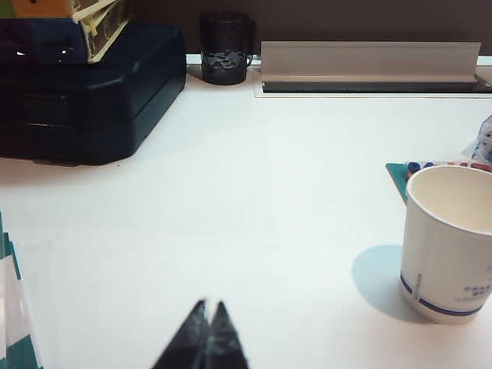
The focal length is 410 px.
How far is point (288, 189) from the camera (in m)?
0.402
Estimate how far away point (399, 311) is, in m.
0.279
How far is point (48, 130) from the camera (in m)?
0.418
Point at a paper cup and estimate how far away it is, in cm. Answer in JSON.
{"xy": [461, 244], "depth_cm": 22.9}
